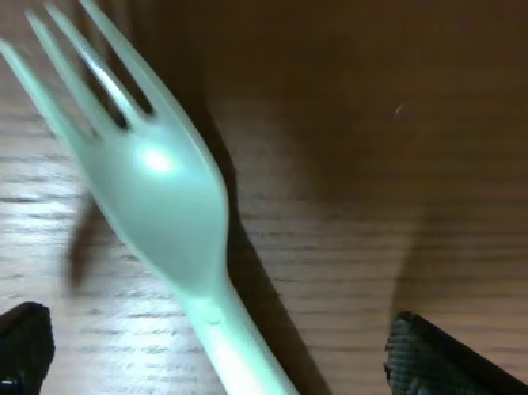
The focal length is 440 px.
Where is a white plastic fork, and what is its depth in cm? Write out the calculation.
Position in the image: (155, 181)
Edges: (128, 246), (225, 185)
Apparent size = √((225 − 128)² + (246 − 185)²) = 115 px
Physical size ≈ 2.4 cm
Distance = focal length × physical size / apparent size = 440 × 2.4 / 115 = 9.2 cm
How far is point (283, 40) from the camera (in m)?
0.080
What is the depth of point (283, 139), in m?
0.087
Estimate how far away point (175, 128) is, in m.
0.083
